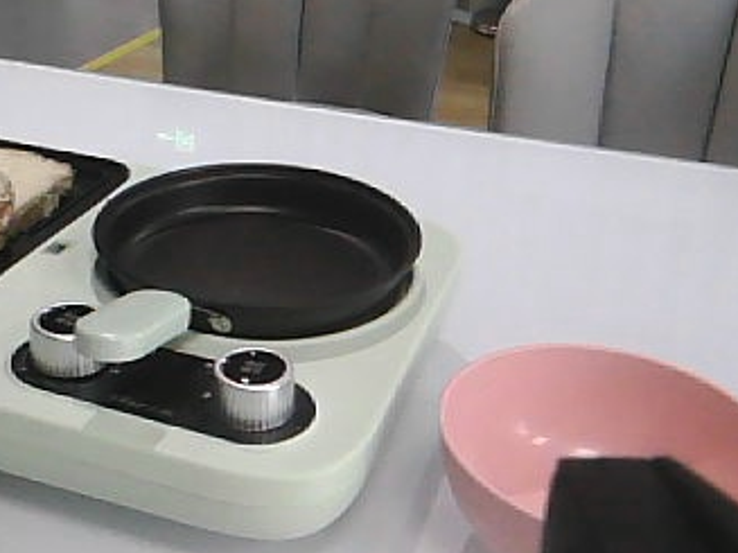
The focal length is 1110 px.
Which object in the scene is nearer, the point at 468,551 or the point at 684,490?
the point at 684,490

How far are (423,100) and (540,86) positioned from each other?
50.9 centimetres

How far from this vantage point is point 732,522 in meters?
0.09

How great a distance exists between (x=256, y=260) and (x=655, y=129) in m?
0.88

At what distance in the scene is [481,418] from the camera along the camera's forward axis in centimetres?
48.6

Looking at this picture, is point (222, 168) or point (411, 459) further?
point (222, 168)

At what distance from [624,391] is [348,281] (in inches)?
5.43

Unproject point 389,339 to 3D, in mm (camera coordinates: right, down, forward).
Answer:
(9, 28, 503)

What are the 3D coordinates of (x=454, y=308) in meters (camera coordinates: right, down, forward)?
(0.049, 0.018, 0.657)

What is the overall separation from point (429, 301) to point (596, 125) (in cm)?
84.6

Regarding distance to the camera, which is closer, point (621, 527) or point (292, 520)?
point (621, 527)

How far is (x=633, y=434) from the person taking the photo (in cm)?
50.6

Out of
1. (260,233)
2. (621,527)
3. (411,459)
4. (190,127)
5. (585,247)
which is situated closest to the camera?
(621,527)

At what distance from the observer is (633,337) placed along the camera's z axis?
0.65m

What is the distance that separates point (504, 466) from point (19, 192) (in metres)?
0.29

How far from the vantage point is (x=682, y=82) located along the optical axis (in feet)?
4.34

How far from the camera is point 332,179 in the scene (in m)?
0.62

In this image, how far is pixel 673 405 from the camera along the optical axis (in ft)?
1.65

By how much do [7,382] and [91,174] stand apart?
22.6 centimetres

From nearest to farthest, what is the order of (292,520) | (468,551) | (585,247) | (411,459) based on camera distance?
(292,520)
(468,551)
(411,459)
(585,247)

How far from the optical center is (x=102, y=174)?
647 millimetres

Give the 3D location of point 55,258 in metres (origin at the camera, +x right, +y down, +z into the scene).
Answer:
(-0.158, -0.009, 0.547)

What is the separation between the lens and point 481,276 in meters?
0.70
